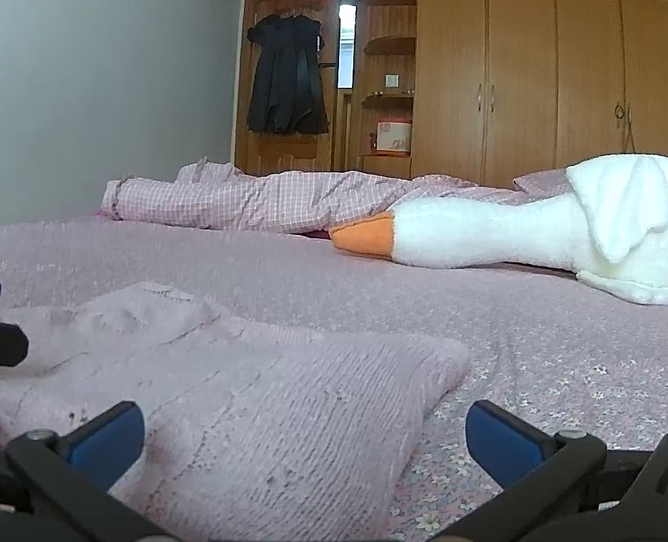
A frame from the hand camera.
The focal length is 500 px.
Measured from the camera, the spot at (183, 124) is 3.197 m away.
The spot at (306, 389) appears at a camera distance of 0.189 m.
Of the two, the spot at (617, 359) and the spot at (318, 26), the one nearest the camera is the spot at (617, 359).
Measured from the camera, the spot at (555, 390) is 0.337 m away.
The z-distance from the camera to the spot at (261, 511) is 0.136 m.
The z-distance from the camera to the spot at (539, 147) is 2.602 m.
